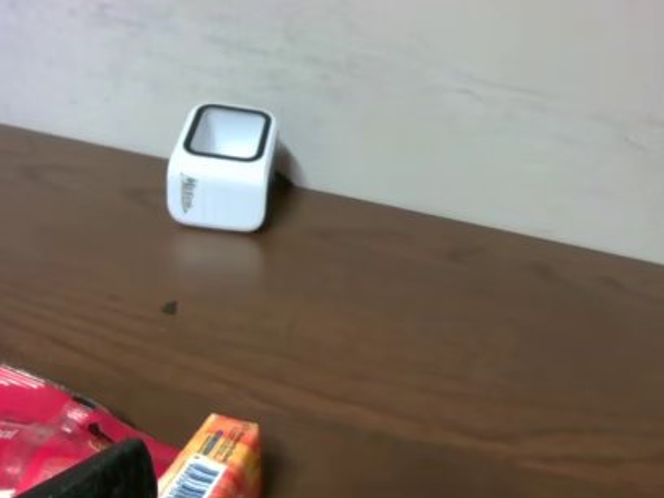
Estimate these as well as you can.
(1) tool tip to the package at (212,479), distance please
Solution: 15.0 centimeters.
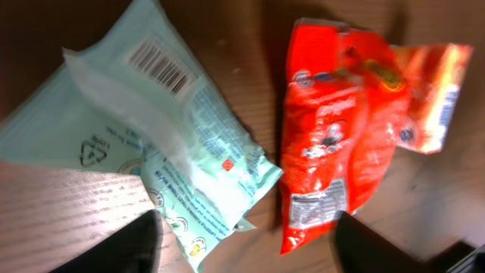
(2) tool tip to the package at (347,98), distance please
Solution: 8.7 centimeters.
